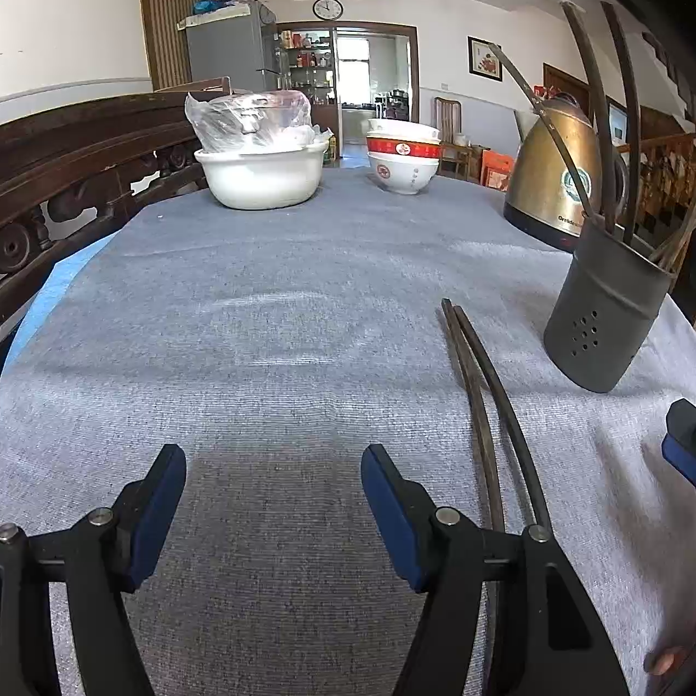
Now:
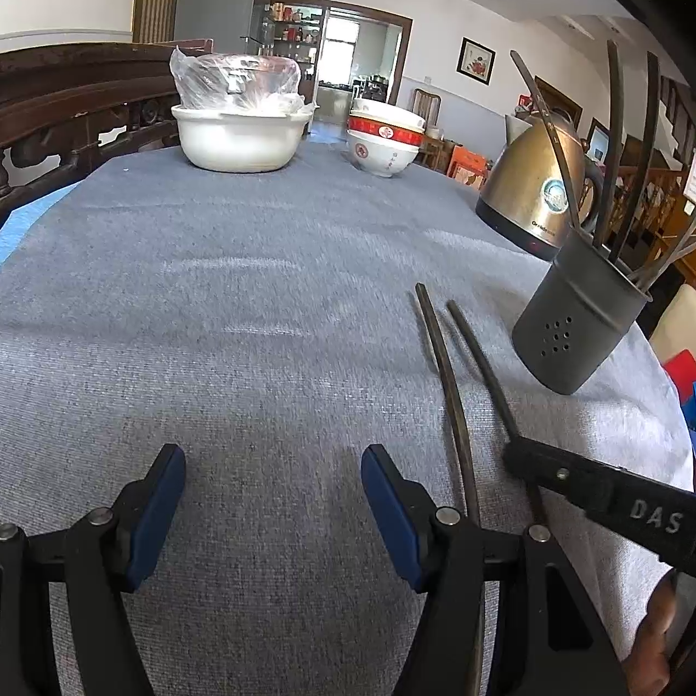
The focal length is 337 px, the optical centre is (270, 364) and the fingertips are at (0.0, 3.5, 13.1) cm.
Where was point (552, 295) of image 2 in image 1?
[576, 290]
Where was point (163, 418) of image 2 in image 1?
[197, 446]
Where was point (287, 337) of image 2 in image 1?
[312, 365]
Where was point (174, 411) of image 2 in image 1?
[207, 439]
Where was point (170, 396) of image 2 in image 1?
[203, 426]
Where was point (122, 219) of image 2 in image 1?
[159, 265]
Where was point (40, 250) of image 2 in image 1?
[84, 299]
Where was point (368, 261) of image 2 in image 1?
[394, 282]
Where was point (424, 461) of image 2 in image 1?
[448, 474]
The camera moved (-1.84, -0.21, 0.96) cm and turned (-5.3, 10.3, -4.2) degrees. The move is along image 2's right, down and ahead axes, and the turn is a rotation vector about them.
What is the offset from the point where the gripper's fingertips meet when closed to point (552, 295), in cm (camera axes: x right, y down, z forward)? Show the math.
Same point in image 1: (576, 290)
Lens distortion: too large to triangulate
Depth ≈ 15.8 cm
Right of the camera ≈ 18.3 cm
Down from the camera ≈ -4.5 cm
Offset = (right, down, depth) - fingertips = (18.3, -4.5, 15.8) - (0.0, 3.5, 13.1) = (18.3, -8.0, 2.7) cm
Between the fingers? no
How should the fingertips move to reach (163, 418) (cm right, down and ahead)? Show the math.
Same point in image 1: (197, 446)
Lens distortion: small
With the camera's turn undone = (197, 446) rotated by (5.3, -10.3, 4.2) degrees = (127, 409)
Shift in x = 127 - 163 = -36 px
Pixels from centre = 127 - 270 = -143 px
Depth = (focal length × move right - pixels from centre × move ahead) / shift = (337 × (-1.84) - (-143) × 0.96) / (-36) = (-620.08 - (-137.28)) / (-36) = -482.8 / (-36) = 13.4 cm
Right of the camera ≈ -4.4 cm
Down from the camera ≈ 2.3 cm
Offset = (right, down, depth) - fingertips = (-4.4, 2.3, 13.4) - (0.0, 3.5, 13.1) = (-4.4, -1.2, 0.3) cm
Between the fingers? maybe
